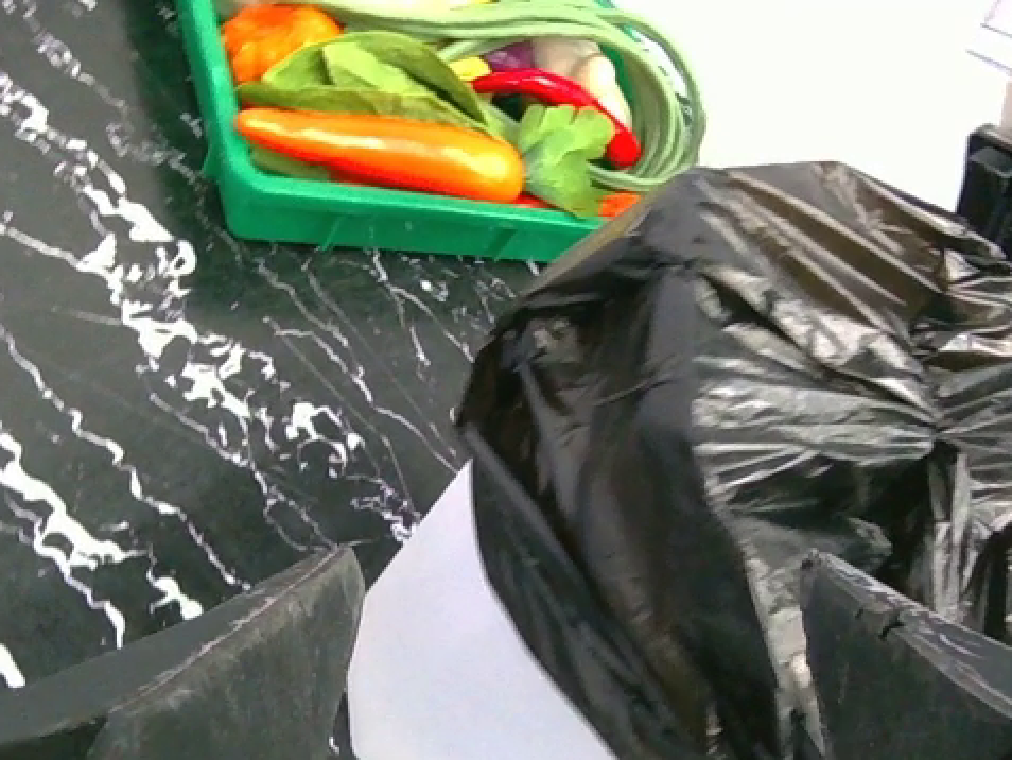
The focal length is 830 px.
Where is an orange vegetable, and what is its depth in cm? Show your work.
Pixel: (268, 32)
Opposite edges: (228, 56), (314, 8)
Size in pixels = √((314 − 228)² + (56 − 8)²) = 98 px
Physical size ≈ 5.8 cm
Depth = focal length × physical size ÷ size in pixels = 830 × 5.8 ÷ 98 = 49.1 cm
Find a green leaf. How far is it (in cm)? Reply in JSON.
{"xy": [561, 139], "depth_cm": 56.1}
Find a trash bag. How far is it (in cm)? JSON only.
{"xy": [786, 364], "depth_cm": 20.1}
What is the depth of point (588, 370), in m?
0.22
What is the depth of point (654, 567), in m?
0.18
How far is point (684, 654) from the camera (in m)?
0.17
